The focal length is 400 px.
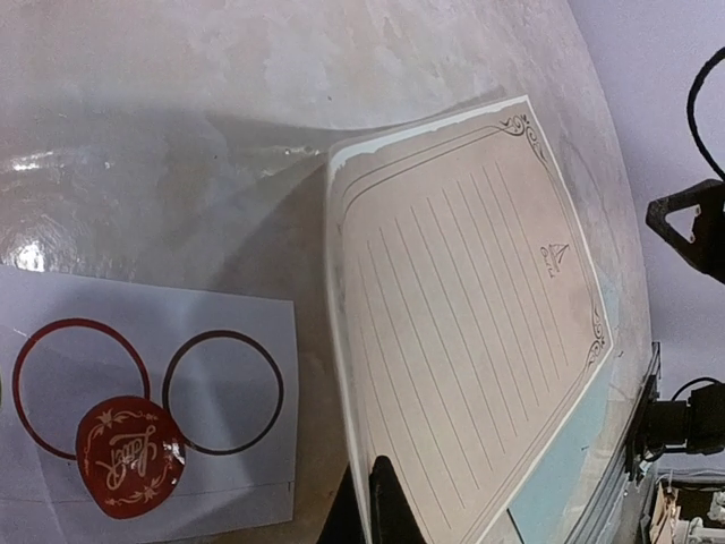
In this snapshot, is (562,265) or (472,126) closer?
(472,126)

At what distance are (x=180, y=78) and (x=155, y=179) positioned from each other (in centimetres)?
3.2

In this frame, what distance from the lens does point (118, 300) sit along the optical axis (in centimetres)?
8.0

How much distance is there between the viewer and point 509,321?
0.614ft

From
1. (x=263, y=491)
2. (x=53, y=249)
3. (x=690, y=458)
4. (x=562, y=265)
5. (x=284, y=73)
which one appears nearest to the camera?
(x=53, y=249)

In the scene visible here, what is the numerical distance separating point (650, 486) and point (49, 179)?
84.5cm

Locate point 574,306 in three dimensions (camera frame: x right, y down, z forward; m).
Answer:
(0.149, 0.024, 0.256)

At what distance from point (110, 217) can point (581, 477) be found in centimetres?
34.9

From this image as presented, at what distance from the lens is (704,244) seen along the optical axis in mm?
196

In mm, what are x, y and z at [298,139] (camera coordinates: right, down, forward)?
(-21, -42, 121)

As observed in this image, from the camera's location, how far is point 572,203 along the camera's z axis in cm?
28.9

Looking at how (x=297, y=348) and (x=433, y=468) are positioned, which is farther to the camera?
(x=433, y=468)

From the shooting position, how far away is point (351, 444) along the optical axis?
120mm

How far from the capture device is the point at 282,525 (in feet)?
0.33

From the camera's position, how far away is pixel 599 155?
39.5 centimetres

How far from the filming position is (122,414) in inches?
2.99
